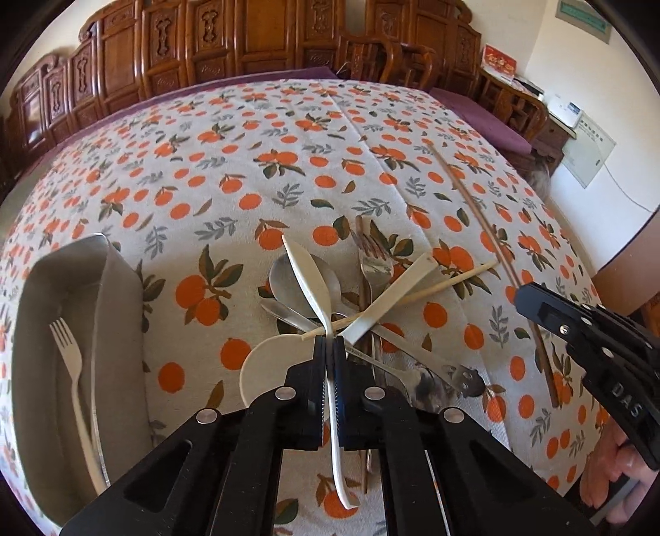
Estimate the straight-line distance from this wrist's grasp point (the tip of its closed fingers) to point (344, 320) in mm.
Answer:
36

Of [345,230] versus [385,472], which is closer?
[385,472]

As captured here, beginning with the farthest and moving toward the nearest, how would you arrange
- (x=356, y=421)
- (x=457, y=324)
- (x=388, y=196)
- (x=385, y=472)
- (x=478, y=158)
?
(x=478, y=158)
(x=388, y=196)
(x=457, y=324)
(x=356, y=421)
(x=385, y=472)

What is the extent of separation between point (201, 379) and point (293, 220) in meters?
0.142

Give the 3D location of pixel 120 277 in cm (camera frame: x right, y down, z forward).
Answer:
(-13.7, -0.2, 12.5)

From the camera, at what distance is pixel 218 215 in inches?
8.06

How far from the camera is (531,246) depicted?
23.5 cm

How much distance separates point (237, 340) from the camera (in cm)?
15.3

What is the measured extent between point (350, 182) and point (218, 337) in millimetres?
188

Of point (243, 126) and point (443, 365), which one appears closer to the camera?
point (443, 365)

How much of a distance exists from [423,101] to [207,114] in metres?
0.454

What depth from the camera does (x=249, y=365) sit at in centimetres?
12.5

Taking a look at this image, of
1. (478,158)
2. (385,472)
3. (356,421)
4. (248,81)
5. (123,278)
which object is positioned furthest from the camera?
(248,81)

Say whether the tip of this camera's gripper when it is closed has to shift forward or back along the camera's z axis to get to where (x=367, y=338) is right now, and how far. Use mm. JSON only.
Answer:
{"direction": "forward", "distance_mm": 25}

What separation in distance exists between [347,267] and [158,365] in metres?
0.154

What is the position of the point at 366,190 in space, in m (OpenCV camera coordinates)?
(0.036, -0.089, 0.238)

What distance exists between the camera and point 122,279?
12.7cm

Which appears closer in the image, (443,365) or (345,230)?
(443,365)

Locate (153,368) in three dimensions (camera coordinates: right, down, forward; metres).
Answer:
(-0.119, 0.059, 0.134)

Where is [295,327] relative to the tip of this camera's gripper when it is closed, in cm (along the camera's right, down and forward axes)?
(-2.1, -0.6, 2.5)

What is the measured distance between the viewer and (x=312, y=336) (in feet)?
0.474

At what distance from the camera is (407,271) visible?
166mm

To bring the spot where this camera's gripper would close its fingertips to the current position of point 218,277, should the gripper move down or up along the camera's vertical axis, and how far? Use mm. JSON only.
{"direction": "up", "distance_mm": 37}

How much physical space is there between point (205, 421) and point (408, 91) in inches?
27.40

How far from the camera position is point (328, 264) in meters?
0.189

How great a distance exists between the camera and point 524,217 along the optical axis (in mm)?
263

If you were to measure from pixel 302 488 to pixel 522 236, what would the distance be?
13.10 inches
